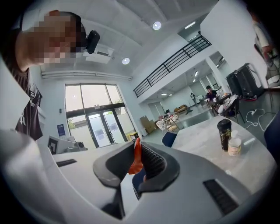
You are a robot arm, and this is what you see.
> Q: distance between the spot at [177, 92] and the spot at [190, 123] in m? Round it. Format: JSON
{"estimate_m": 5.7}
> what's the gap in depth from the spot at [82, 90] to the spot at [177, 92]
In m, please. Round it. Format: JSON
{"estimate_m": 4.2}
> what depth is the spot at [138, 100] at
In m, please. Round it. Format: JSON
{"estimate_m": 5.4}
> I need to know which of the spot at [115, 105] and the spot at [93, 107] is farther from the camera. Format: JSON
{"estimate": "spot at [115, 105]"}
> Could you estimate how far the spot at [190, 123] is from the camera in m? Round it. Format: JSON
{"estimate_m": 2.8}
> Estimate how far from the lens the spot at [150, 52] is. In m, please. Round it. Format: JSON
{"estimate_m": 3.9}
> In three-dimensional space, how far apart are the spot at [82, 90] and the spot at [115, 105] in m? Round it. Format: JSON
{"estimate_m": 2.2}
